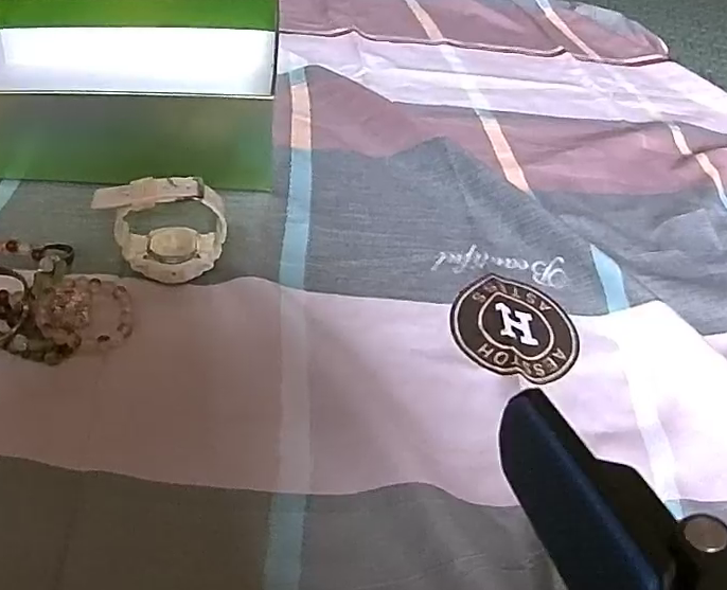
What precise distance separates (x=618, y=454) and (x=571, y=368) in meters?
0.060

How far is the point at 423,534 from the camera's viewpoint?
0.273 m

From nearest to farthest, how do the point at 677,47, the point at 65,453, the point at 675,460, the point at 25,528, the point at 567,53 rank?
the point at 25,528 < the point at 65,453 < the point at 675,460 < the point at 567,53 < the point at 677,47

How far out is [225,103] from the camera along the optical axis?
1.255 ft

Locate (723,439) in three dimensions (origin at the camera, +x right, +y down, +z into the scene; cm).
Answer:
(20.9, 8.6, 32.7)

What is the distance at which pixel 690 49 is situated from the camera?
820 millimetres

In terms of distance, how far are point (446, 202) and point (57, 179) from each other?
10.70 inches

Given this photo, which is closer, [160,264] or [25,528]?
[25,528]

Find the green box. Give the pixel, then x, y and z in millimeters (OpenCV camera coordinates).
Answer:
(84, 146), at (-182, -96, 393)

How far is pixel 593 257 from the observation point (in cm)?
39.6

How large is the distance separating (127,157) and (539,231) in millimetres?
282

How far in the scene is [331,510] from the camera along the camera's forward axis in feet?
0.913

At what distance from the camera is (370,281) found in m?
0.387

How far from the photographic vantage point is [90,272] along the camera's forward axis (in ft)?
1.173

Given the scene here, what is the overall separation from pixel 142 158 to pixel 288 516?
10.02 inches

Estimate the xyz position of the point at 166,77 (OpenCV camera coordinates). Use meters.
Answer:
(-0.170, -0.191, 0.533)

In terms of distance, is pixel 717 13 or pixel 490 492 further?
pixel 717 13

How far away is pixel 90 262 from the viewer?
0.364 metres
